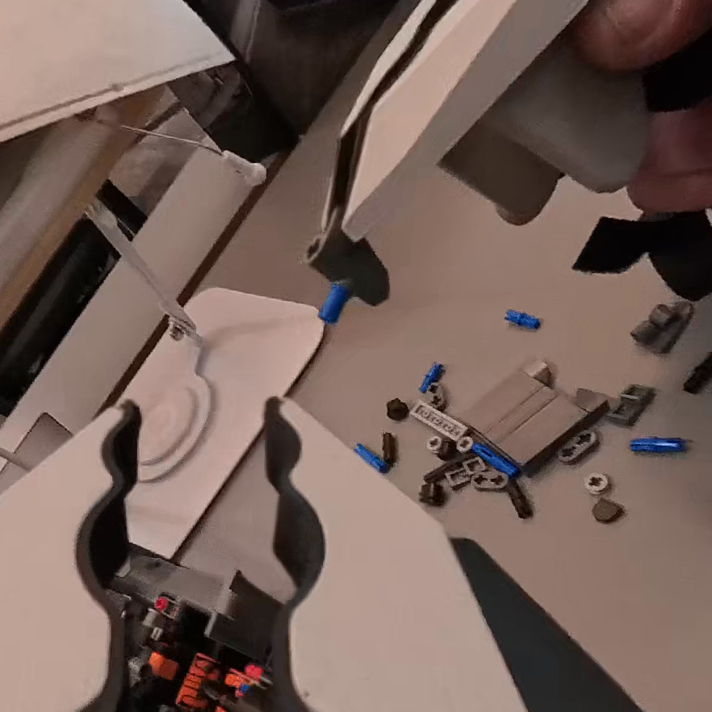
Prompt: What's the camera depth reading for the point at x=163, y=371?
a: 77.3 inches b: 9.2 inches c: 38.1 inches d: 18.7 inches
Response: d

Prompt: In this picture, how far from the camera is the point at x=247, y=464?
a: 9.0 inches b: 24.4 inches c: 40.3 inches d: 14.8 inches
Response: d

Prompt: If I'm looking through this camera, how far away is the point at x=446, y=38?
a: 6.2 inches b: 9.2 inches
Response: a

